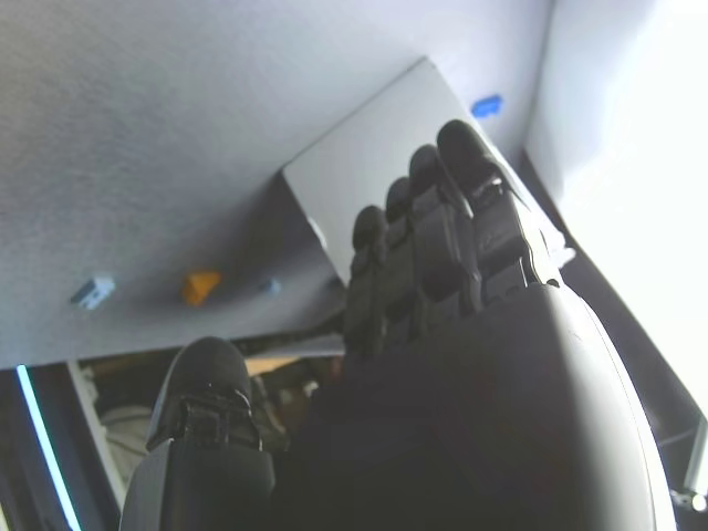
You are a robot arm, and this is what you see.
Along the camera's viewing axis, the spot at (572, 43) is 0.295 m out.
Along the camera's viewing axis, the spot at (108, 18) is 0.144 m out.
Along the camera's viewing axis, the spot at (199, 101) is 0.201 m out.
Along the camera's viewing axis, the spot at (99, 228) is 0.248 m out.
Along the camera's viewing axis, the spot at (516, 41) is 0.306 m out.
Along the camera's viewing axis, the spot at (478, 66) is 0.309 m out.
